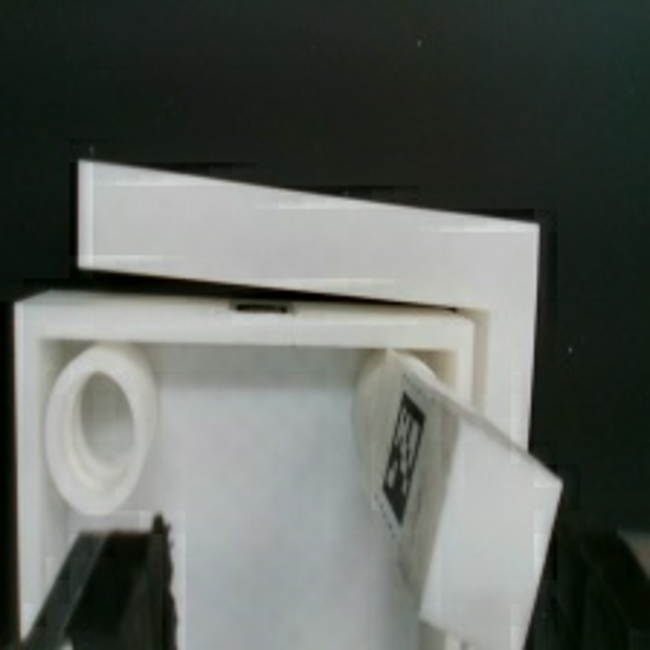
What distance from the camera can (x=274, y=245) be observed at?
16.4 centimetres

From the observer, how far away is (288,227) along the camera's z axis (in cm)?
16.4

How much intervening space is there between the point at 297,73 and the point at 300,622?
0.133 m

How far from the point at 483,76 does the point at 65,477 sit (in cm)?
18.9

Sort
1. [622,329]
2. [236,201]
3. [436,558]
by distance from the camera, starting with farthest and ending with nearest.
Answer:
[622,329]
[236,201]
[436,558]

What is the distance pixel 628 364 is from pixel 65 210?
255 mm

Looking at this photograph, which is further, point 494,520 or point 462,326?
point 462,326

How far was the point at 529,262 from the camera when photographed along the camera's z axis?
18.2 cm

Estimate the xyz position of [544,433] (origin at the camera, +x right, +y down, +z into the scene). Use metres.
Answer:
(0.102, 0.031, 0.220)

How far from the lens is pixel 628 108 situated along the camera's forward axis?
21.6cm

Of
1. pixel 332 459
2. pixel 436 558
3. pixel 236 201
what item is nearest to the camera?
pixel 436 558

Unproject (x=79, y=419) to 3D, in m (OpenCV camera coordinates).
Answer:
(-0.095, 0.021, 0.174)

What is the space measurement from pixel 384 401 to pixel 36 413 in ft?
0.394

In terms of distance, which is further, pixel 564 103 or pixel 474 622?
pixel 564 103

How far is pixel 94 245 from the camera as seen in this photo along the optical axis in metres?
0.156

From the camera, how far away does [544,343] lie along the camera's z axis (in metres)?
0.217

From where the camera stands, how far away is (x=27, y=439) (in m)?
0.156

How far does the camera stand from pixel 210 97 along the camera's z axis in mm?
185

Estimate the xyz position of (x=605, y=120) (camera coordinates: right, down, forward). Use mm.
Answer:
(128, -52, 215)

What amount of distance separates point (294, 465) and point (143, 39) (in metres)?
0.114

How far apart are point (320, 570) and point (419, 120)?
4.68 inches

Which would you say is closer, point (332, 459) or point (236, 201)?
point (236, 201)

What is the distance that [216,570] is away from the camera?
0.194m
